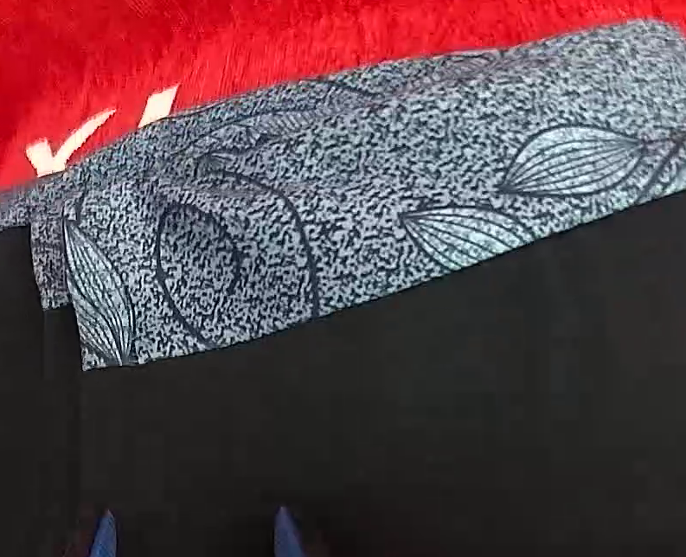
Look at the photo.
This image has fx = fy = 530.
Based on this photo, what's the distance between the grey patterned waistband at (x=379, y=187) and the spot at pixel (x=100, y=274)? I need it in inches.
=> approximately 3.1 inches
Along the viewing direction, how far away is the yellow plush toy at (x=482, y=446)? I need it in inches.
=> not in the image
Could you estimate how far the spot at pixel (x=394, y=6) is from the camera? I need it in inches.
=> approximately 7.9 inches
